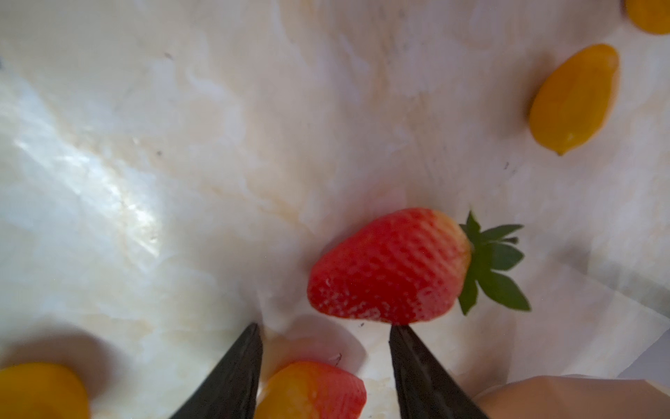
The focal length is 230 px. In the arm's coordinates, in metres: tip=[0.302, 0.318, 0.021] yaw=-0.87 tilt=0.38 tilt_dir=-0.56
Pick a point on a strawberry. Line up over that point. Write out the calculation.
Strawberry: pixel (310, 390)
Spot straight below the gripper: (321, 319)
Error right in the picture ≈ -0.010 m
Error up in the picture ≈ -0.018 m
Picture right, in the arm's axes = (cos(yaw), sin(yaw)) = (cos(-0.87), sin(-0.87)) = (0.645, -0.764)
Picture up, in the arm's axes = (-sin(yaw), cos(yaw)) = (0.764, 0.645)
Move = error right * picture right + error up * picture up = -0.010 * (0.645, -0.764) + (-0.018) * (0.764, 0.645) = (-0.020, -0.004) m
Target = tip + move = (0.302, 0.318) + (-0.020, -0.004) = (0.282, 0.314) m
Distance to move = sqrt((-0.020)^2 + (-0.004)^2) = 0.02040 m
Lined up before the move (within 0.02 m)? 0.02040 >= 0.02, so no
